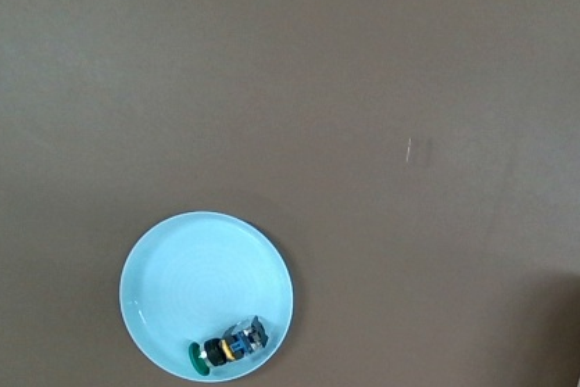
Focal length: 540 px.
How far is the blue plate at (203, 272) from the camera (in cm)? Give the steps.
Actual size ≈ 18.6 cm
Edges: (120, 297), (292, 297)
Size in the image = 292 - 120 = 172 px
Distance = focal length * actual size / size in the image = 540 * 18.6 / 172 = 58.4 cm
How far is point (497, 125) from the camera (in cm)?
55.9
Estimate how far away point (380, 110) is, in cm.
55.8
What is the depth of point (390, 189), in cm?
57.0
